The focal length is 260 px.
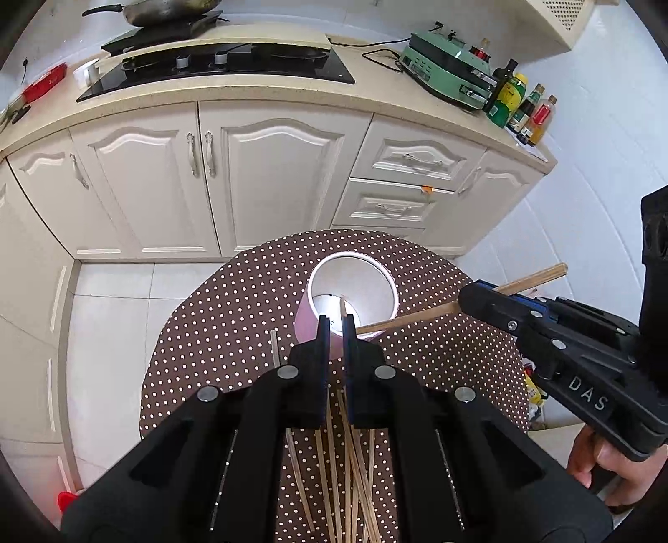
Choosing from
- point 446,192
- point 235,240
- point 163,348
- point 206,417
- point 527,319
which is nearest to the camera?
point 206,417

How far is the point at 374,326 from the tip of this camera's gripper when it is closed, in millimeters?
75

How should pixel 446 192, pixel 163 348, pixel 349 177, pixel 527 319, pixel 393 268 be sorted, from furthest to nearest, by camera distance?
1. pixel 446 192
2. pixel 349 177
3. pixel 393 268
4. pixel 163 348
5. pixel 527 319

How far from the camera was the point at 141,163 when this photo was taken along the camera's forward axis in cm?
50.0

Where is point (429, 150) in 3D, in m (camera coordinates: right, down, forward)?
(0.264, -0.302, 0.649)

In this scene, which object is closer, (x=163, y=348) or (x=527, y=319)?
(x=527, y=319)

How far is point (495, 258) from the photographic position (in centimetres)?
108.4

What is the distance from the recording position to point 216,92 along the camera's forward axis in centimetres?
40.6

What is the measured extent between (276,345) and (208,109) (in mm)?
499

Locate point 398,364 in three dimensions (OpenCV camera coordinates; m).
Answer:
(0.079, 0.133, 0.296)

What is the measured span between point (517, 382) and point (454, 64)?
31.51 inches

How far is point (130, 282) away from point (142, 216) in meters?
0.407

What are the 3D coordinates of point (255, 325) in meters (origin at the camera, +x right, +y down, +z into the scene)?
(-0.093, 0.078, 0.282)

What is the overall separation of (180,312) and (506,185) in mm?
1066

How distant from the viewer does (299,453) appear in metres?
0.215

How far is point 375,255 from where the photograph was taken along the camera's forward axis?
37.7 cm

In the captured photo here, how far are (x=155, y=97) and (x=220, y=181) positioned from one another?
1.010ft

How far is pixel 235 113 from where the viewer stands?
0.471 m

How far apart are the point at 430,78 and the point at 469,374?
2.549ft

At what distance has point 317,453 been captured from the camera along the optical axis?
217 mm

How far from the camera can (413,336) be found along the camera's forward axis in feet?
1.057

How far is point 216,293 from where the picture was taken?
0.943ft

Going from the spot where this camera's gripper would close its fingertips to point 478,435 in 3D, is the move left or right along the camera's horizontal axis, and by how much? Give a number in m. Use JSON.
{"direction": "right", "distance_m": 0.036}

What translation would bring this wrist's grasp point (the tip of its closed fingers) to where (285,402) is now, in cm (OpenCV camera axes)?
(-1.5, 0.9, -6.2)

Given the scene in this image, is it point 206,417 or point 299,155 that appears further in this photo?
point 299,155

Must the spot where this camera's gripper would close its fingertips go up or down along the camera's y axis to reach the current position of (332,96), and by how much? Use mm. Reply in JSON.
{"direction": "up", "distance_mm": 378}

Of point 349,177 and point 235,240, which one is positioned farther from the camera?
point 235,240
